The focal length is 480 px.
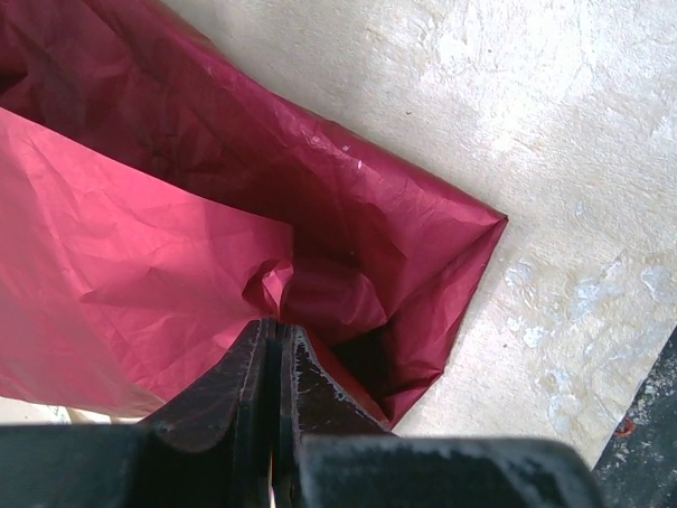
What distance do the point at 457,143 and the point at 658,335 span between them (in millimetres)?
98

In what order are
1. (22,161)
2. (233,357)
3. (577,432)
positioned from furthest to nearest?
(577,432)
(22,161)
(233,357)

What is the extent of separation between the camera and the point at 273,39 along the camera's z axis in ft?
0.68

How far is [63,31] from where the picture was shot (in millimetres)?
224

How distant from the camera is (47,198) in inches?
5.64

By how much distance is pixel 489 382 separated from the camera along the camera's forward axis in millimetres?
206

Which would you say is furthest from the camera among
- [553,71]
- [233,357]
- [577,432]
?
[577,432]

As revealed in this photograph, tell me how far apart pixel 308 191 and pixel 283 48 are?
63 mm

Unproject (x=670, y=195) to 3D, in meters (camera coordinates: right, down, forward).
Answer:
(0.110, -0.020, 0.167)

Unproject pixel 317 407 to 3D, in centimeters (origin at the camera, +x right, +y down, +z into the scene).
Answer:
(-0.4, 2.6, 8.1)

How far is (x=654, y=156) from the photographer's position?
167 mm

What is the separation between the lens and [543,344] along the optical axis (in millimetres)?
194

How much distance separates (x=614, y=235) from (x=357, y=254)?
95 mm

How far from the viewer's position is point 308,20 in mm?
200

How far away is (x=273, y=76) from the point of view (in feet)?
0.69

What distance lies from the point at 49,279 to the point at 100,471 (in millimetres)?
155

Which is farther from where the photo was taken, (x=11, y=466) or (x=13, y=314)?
(x=13, y=314)

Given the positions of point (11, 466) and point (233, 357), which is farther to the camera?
point (233, 357)

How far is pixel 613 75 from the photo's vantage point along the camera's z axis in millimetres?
166

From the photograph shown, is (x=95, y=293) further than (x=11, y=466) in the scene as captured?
Yes

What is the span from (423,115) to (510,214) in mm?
51

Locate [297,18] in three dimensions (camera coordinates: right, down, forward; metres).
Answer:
(-0.018, -0.099, 0.202)

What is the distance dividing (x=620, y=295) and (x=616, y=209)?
0.102ft
